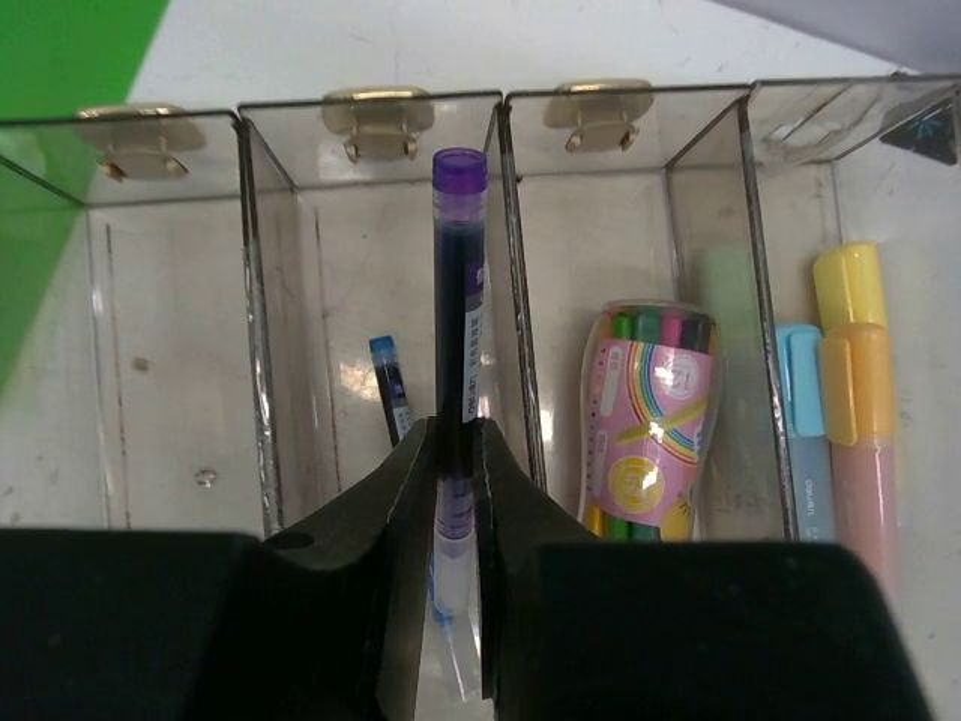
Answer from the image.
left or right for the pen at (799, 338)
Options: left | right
right
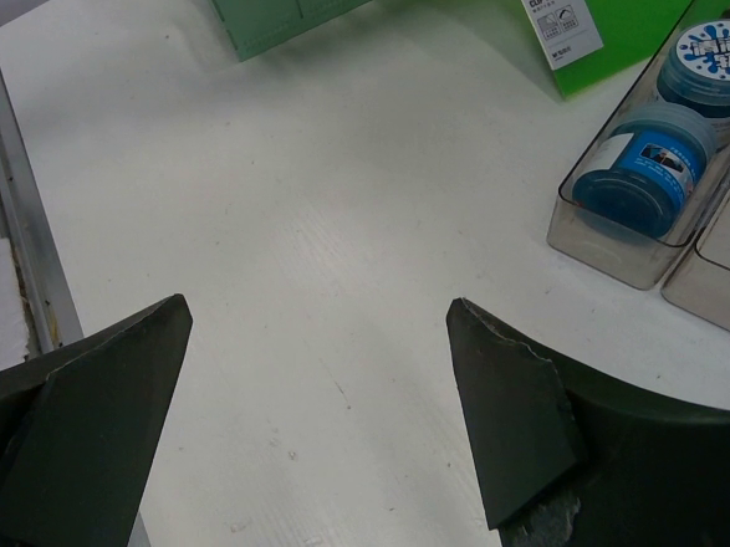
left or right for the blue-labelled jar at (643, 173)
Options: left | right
right
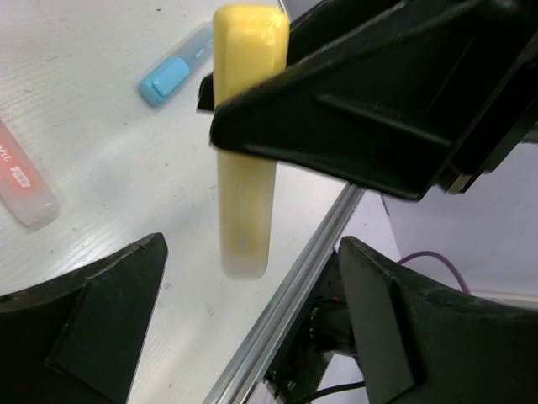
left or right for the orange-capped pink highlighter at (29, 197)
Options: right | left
left
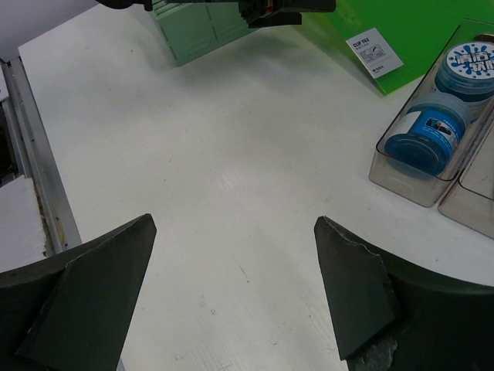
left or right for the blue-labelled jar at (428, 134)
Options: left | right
right
